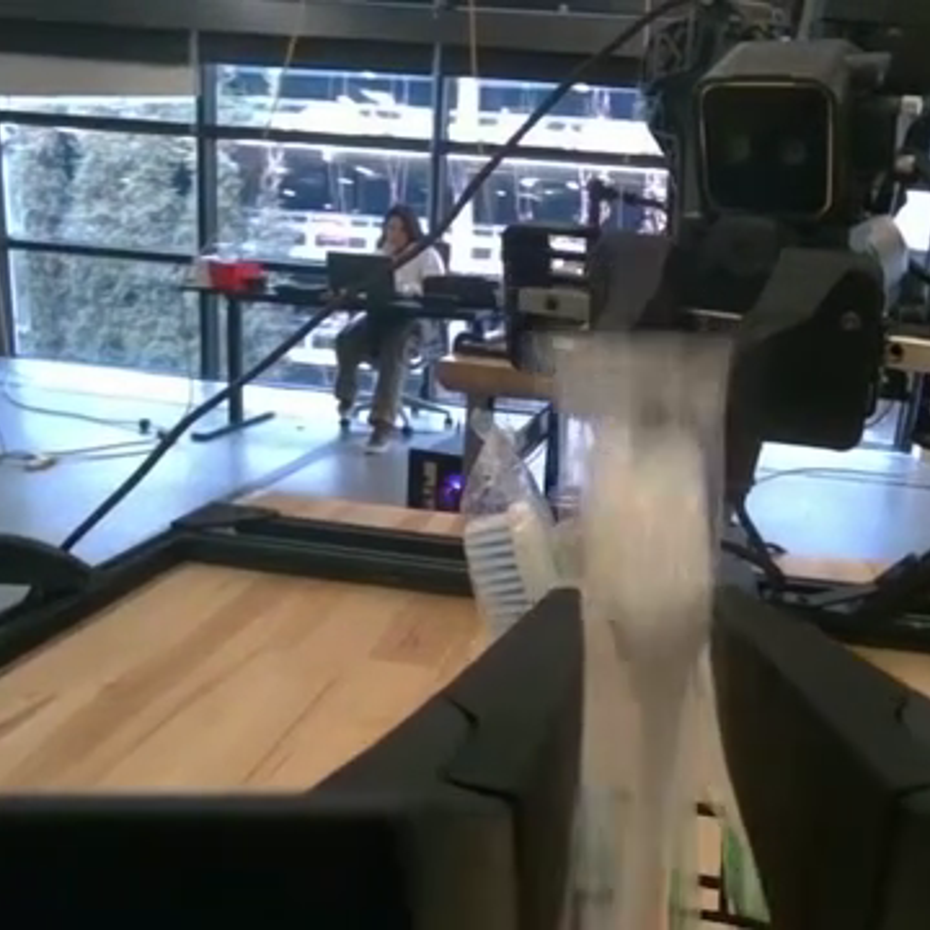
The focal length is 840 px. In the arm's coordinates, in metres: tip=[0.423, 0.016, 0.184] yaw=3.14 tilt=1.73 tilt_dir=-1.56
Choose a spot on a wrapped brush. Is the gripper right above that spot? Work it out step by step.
Wrapped brush: at (636, 517)
Spot straight below the gripper: (656, 618)
Gap right in the picture ≈ -0.004 m
Gap up in the picture ≈ 0.003 m
Picture right, in the arm's axes = (cos(yaw), sin(yaw)) = (cos(3.14), sin(3.14)) = (-1.000, 0.002)
Picture up, in the arm's axes = (-sin(yaw), cos(yaw)) = (-0.002, -1.000)
Move = gap right * picture right + gap up * picture up = -0.004 * (-1.000, 0.002) + 0.003 * (-0.002, -1.000) = (0.004, -0.003) m
Target = tip + move = (0.423, 0.016) + (0.004, -0.003) = (0.427, 0.013) m
Length of the move = sqrt(0.004^2 + (-0.003)^2) = 0.005 m
Lined up (within 0.02 m)? 0.005 < 0.02, so yes
